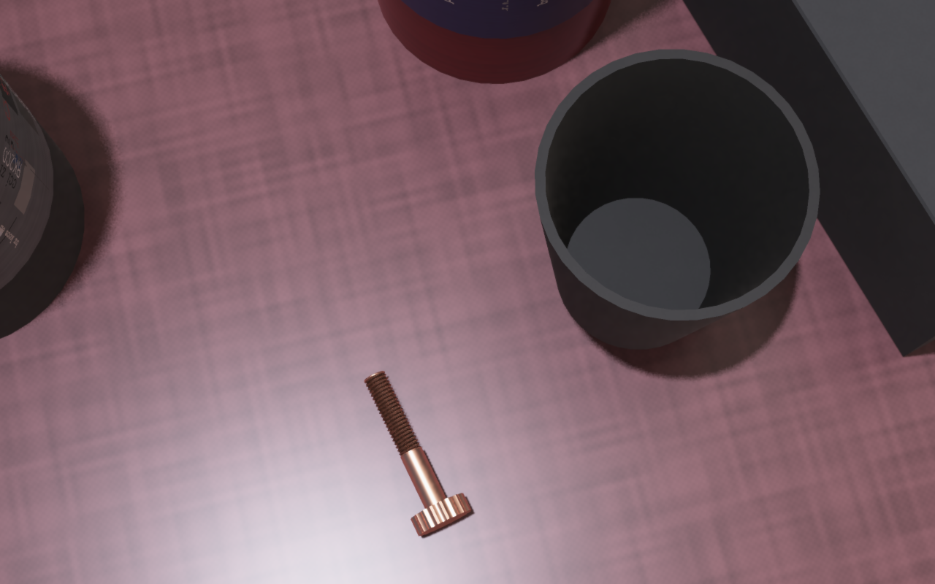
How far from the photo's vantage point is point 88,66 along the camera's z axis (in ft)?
1.71

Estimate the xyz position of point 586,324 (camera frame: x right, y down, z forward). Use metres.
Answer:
(0.039, 0.011, 0.479)

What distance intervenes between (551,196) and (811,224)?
76 mm

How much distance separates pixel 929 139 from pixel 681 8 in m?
0.13

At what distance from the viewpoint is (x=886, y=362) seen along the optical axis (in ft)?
1.63

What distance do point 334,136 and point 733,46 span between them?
0.14 meters

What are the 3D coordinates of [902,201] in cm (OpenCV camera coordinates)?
(13.1, -2.7, 43.6)

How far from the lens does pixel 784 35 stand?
18.02 inches

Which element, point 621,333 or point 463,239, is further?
point 463,239

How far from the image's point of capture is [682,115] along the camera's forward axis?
0.45 m

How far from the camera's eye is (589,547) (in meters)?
0.48

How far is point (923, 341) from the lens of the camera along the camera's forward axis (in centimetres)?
47.2

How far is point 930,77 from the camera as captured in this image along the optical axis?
1.423 feet

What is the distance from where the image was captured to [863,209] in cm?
46.6

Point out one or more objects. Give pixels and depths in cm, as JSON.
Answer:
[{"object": "bolt", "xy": [415, 461], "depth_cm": 47.3}]

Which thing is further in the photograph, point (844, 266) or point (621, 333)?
point (844, 266)

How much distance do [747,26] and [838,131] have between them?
52mm
